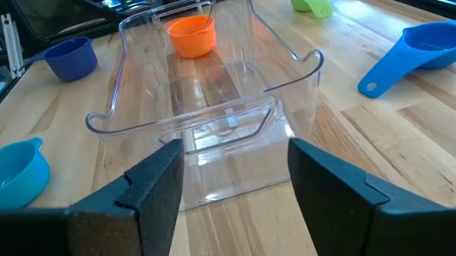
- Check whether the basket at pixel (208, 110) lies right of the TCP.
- no
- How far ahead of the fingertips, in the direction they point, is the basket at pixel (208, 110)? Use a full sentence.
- Depth-wise, along the approach, the basket at pixel (208, 110) lies in front of the fingers by 3.0 inches.
